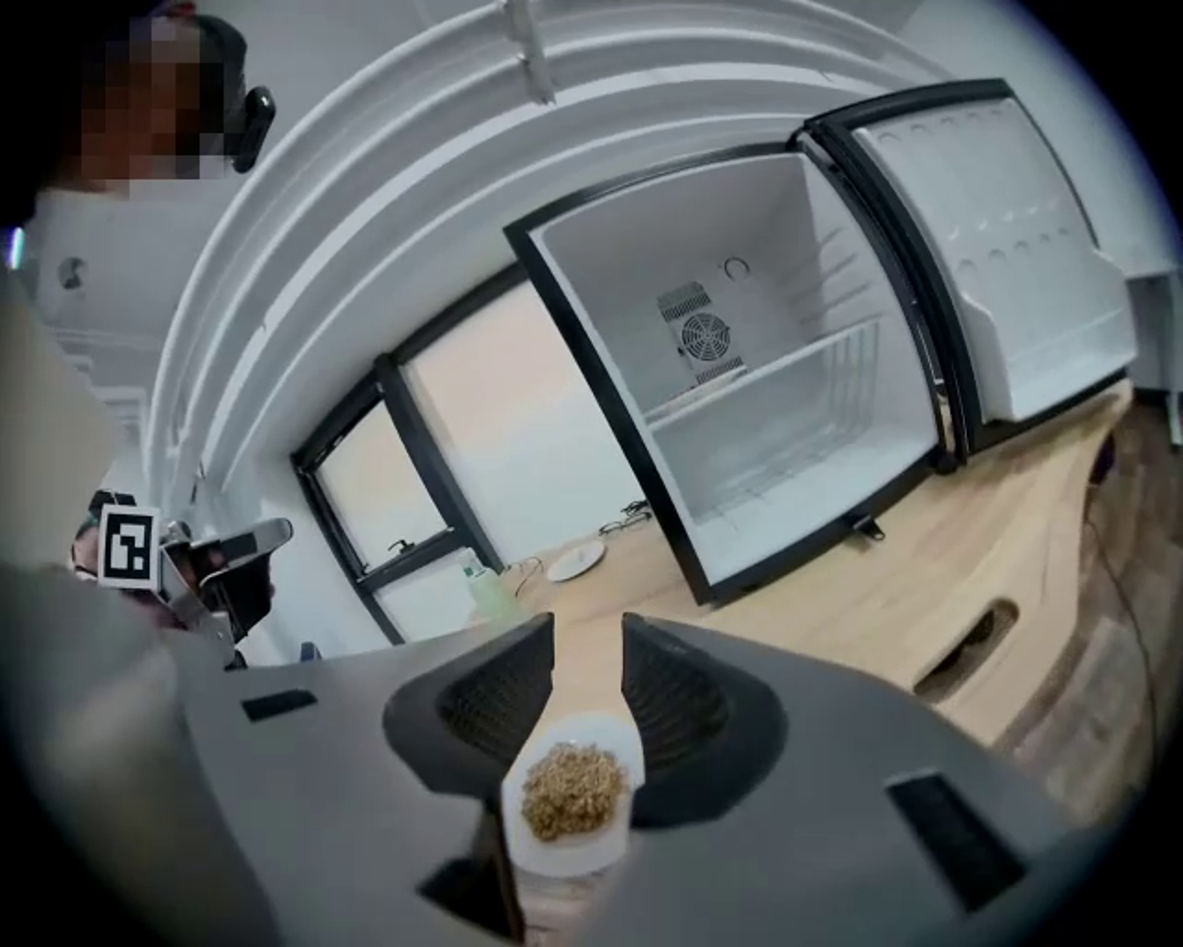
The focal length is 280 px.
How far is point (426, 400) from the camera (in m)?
1.130
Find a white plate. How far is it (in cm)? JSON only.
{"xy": [577, 561], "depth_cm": 62.1}
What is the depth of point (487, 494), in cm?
116.8
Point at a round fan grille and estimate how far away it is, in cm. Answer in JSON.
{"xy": [705, 333], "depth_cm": 41.7}
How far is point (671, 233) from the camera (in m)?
0.300
